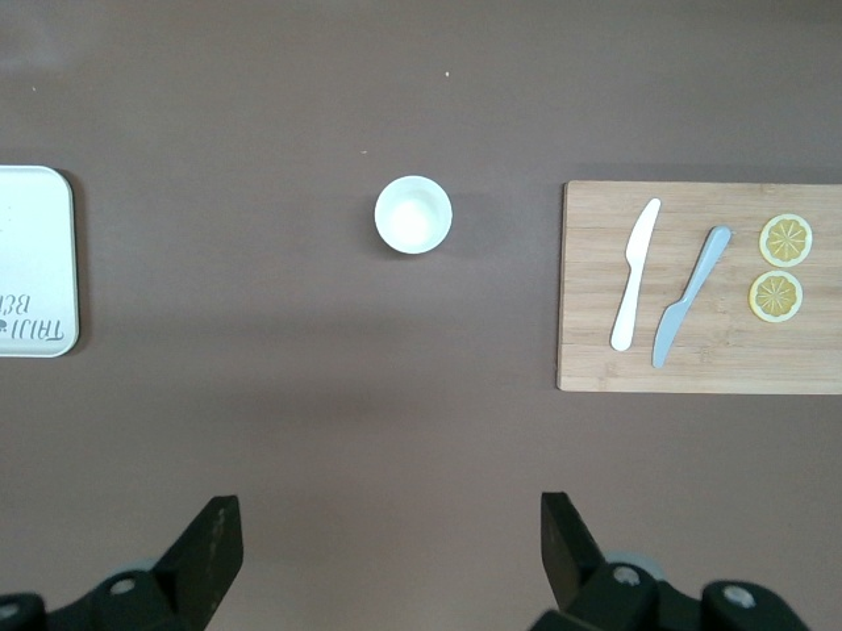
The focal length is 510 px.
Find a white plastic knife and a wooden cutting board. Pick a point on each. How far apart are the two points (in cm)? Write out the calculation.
White plastic knife: at (641, 233), depth ≈ 56.4 cm
Wooden cutting board: at (726, 351), depth ≈ 57.7 cm
Gap in the image plane ≈ 16.9 cm
Depth gap = 57.7 − 56.4 = 1.3 cm
Distance = √(gap in the image plane² + depth gap²) = √(16.9² + 1.3²) = 16.9 cm
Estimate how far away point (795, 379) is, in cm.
57.9
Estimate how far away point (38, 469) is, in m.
0.614
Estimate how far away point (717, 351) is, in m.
0.577
